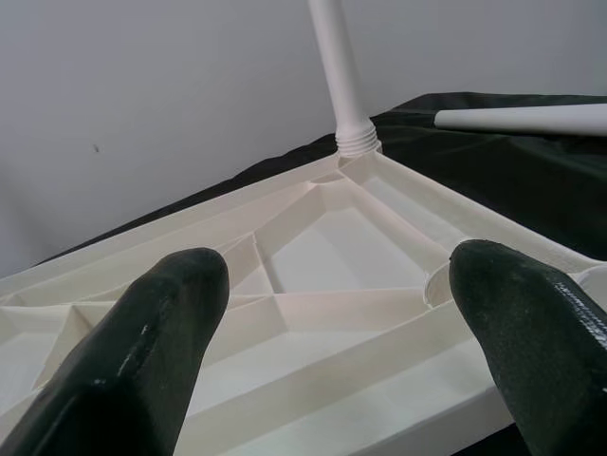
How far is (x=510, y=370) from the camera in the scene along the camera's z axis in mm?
78

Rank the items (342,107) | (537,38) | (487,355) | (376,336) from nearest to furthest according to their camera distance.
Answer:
(487,355) < (376,336) < (342,107) < (537,38)

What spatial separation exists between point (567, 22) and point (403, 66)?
374mm

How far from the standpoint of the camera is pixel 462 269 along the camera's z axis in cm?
9.6

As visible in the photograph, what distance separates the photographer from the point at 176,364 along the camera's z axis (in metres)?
0.071

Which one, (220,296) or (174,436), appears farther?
(220,296)

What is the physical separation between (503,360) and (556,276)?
2.2cm

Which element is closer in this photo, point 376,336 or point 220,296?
point 220,296

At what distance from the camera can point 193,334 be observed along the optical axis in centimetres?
8.2

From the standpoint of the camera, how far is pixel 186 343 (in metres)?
0.076

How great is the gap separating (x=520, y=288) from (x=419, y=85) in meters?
0.817

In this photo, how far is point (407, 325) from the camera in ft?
0.491

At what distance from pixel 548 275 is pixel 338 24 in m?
0.396

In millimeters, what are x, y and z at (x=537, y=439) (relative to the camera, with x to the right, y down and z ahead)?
(43, 39, 71)

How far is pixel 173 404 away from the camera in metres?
0.070

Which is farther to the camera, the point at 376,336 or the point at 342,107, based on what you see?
the point at 342,107

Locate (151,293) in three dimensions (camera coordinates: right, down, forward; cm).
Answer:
(-2.9, 1.2, 7.0)

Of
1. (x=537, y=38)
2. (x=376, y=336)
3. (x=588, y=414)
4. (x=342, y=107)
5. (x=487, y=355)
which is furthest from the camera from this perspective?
(x=537, y=38)

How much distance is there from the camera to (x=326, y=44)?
40.8 cm

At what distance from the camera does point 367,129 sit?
423 mm

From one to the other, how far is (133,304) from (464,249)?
0.251ft

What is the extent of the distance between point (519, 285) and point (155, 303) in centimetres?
6.8

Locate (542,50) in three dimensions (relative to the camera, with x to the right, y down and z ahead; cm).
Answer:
(50.9, -38.7, 82.4)
